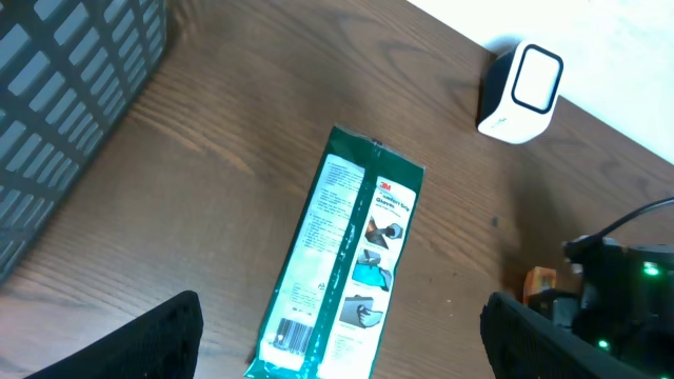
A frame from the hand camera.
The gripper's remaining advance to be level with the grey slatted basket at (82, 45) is 6 in.
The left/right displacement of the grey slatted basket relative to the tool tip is 6 in left.
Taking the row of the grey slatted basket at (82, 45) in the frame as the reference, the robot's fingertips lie below it.
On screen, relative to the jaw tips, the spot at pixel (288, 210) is higher.
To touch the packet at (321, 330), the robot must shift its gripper 1 in left, 9 in down and 8 in forward.
